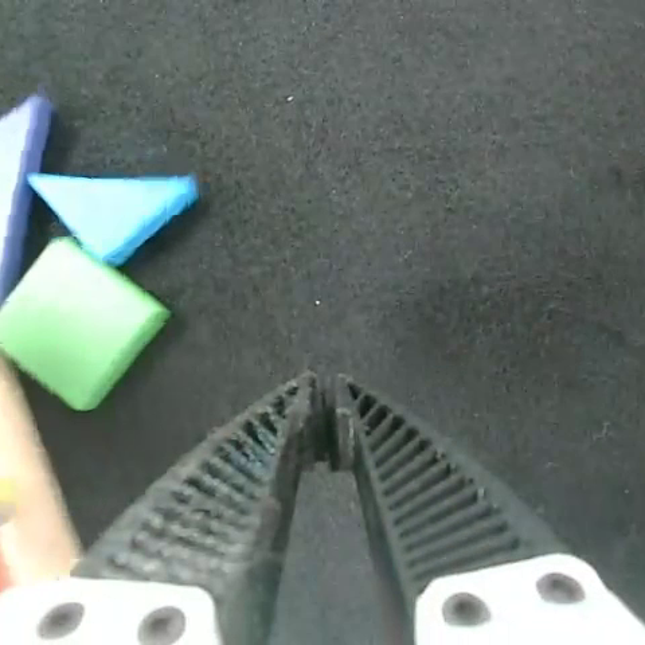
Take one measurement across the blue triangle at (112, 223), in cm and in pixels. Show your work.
Actual size: about 2.6 cm
Edges: (112, 265), (113, 178)
Size in pixels = sqrt((113 - 112)^2 + (265 - 178)^2) = 87 px
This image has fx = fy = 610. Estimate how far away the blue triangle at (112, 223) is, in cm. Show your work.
Distance from the camera = focal length * actual size / size in pixels = 610 * 2.6 / 87 = 18.2 cm
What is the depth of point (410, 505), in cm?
9.1
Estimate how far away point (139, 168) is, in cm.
18.5
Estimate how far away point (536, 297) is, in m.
0.176
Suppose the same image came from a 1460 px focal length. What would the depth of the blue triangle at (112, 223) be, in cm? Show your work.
Distance from the camera = focal length * actual size / size in pixels = 1460 * 2.6 / 87 = 43.6 cm
